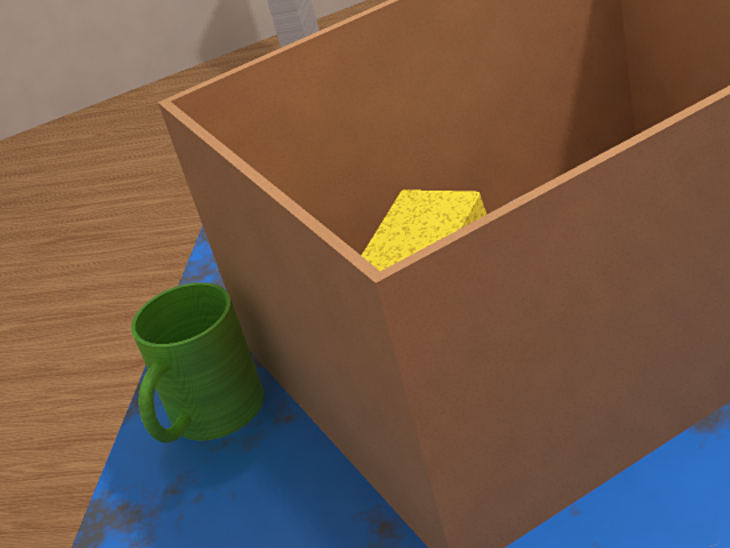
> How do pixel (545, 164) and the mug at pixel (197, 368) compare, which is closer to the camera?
the mug at pixel (197, 368)
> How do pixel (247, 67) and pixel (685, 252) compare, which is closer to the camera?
pixel (685, 252)
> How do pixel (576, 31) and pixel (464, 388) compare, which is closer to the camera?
pixel (464, 388)
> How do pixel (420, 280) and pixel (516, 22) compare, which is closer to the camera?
pixel (420, 280)
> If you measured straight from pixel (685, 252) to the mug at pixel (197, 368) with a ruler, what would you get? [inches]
13 inches
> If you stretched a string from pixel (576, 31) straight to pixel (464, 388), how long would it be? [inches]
17 inches
